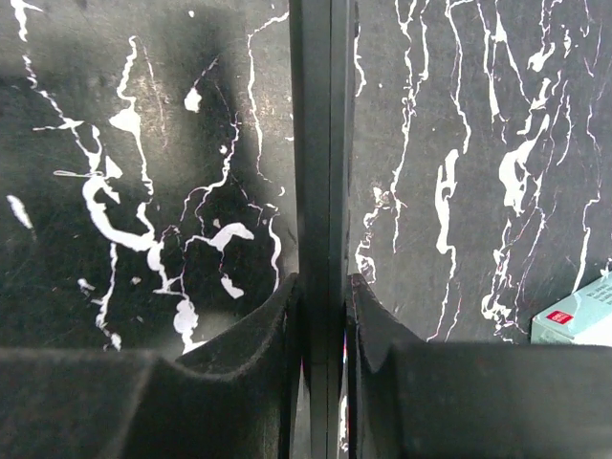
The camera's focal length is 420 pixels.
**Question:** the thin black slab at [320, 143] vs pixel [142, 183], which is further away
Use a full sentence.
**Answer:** Of the thin black slab at [320, 143] and pixel [142, 183], the one sitting further away is pixel [142, 183].

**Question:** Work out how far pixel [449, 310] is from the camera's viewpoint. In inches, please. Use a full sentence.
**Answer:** The range from the camera to pixel [449, 310] is 8.7 in.

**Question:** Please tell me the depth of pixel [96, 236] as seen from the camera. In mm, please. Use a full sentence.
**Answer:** From the lens, pixel [96, 236] is about 136 mm away.

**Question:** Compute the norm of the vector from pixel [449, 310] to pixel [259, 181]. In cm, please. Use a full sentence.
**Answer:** The real-world distance between pixel [449, 310] and pixel [259, 181] is approximately 13.2 cm.

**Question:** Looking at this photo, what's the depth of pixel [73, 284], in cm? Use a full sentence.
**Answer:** Seen from the camera, pixel [73, 284] lies at a depth of 13.6 cm.

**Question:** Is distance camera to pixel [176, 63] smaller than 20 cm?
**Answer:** Yes

